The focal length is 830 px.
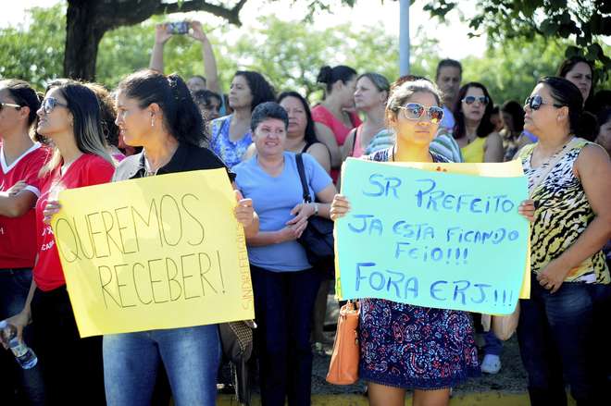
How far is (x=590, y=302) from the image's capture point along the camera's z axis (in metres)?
4.39

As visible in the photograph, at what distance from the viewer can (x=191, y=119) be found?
3770 millimetres

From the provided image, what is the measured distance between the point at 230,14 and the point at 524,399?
563cm

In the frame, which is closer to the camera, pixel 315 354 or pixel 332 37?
pixel 315 354

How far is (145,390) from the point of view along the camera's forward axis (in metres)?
3.60

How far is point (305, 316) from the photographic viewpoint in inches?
198

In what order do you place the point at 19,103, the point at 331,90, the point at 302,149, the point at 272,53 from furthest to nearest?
the point at 272,53 → the point at 331,90 → the point at 302,149 → the point at 19,103

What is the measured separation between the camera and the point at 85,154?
419 centimetres

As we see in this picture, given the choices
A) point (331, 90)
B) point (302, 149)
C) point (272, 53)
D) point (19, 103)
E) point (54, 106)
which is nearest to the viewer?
point (54, 106)

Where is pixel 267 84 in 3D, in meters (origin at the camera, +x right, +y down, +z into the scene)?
(-0.30, -0.92, 6.44)

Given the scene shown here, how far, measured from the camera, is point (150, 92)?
145 inches

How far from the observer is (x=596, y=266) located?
446cm

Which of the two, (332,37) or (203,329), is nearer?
(203,329)

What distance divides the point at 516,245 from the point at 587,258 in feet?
2.64

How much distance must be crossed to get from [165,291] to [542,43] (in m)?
7.30

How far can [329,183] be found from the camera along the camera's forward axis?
5172 millimetres

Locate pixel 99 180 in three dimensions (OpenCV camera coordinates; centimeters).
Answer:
(-101, -11, 408)

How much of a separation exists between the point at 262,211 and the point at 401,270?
152 centimetres

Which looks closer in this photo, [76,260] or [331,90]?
[76,260]

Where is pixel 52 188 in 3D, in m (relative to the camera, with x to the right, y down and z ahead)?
(-1.28, -0.07, 4.18)

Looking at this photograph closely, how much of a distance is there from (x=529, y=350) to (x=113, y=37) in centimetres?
2395

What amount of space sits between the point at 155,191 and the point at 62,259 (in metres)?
0.55

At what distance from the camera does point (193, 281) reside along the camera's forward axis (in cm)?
367
